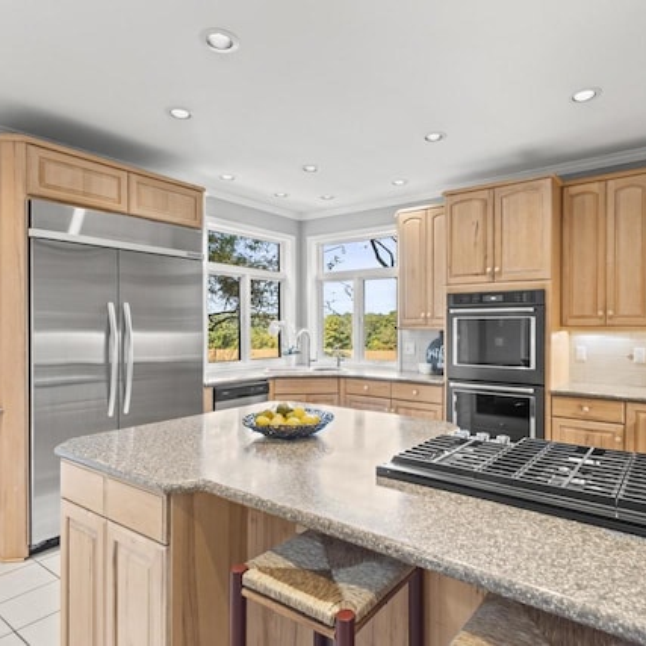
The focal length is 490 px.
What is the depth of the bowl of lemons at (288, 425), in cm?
190.5
